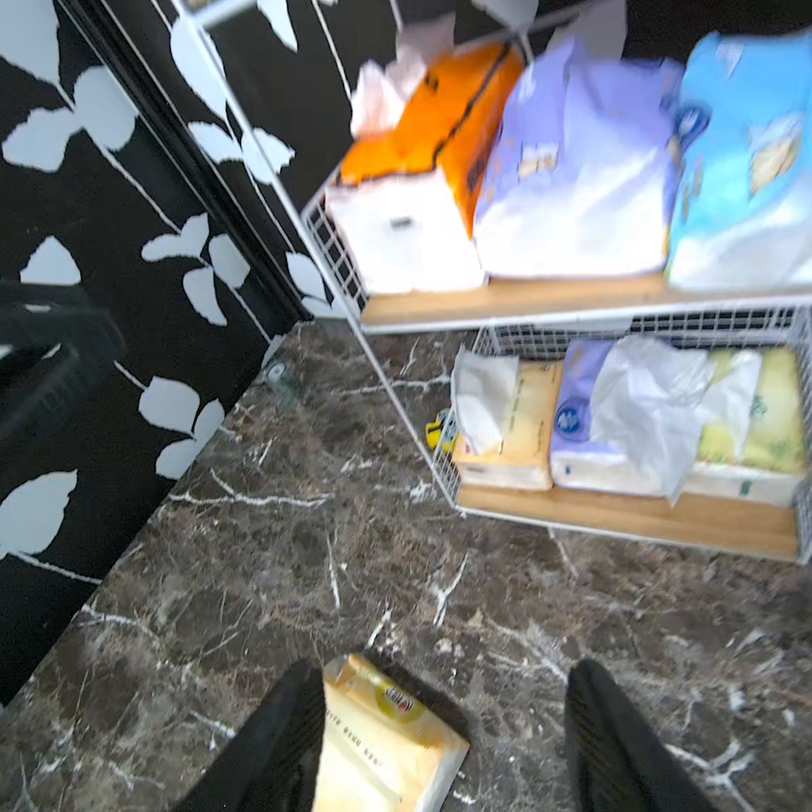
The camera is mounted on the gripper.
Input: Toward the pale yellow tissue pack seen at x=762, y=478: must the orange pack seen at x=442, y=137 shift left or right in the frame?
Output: right
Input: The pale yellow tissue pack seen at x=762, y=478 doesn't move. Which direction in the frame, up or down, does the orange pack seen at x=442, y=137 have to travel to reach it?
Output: down
